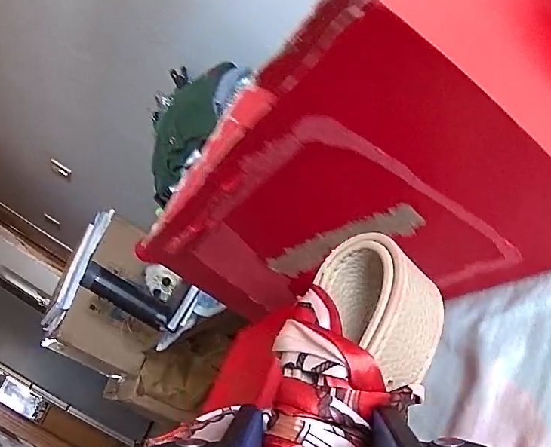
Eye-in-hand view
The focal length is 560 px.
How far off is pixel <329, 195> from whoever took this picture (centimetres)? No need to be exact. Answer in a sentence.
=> It's 24 centimeters away.
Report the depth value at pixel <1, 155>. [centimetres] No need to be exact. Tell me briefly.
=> 203 centimeters.
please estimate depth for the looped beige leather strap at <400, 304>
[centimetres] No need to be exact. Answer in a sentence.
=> It's roughly 14 centimeters from the lens.
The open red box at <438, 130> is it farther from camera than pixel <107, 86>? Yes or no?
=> No
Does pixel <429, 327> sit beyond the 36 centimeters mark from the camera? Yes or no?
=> No
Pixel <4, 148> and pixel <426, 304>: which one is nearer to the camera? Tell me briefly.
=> Should be pixel <426, 304>.
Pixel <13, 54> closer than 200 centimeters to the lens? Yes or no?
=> Yes
